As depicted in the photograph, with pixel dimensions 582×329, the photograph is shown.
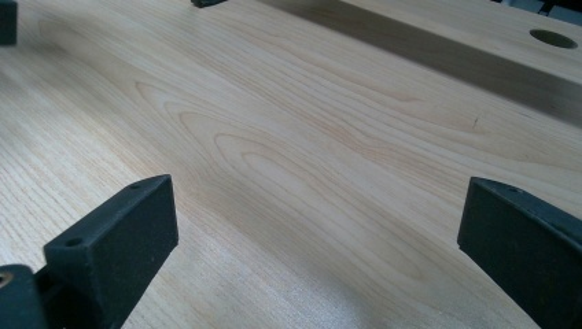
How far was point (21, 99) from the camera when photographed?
24.6 centimetres

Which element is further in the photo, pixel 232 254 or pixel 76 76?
pixel 76 76

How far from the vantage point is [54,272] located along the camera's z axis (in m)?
0.06

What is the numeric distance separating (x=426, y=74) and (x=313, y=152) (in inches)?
7.96

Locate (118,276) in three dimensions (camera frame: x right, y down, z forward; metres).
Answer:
(-0.038, 0.025, 0.066)

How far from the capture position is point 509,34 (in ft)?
1.54

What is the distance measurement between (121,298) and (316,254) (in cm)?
12.6

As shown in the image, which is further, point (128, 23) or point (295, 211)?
point (128, 23)

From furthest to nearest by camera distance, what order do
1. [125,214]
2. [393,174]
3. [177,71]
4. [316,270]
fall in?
[177,71]
[393,174]
[316,270]
[125,214]

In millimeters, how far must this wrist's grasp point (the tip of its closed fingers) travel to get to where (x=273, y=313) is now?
82

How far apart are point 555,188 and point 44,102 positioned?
424mm

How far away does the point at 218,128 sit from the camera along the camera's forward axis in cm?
24.7

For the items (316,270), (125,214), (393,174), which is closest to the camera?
(125,214)

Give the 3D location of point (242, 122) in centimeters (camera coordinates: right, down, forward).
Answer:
(-4.1, -3.5, 25.4)

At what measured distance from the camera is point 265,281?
0.16 m

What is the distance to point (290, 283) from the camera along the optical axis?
0.538 feet

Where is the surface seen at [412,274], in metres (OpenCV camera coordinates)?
(0.072, 0.065, 0.175)

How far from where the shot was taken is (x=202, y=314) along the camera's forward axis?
0.15 meters

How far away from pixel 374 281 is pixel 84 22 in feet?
1.38

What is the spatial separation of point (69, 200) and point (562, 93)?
0.50 metres

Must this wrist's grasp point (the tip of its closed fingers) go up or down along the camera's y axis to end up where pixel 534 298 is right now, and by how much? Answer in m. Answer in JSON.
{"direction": "down", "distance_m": 0.025}

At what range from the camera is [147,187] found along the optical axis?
8.1 cm

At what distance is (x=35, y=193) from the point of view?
0.610 feet

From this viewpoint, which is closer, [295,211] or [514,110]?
[295,211]

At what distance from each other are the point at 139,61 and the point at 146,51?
21mm

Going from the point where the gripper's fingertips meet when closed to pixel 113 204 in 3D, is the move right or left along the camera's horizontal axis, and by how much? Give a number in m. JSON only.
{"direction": "left", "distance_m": 0.052}

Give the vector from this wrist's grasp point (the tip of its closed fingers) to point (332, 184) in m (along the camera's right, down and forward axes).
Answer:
(0.022, 0.008, 0.104)
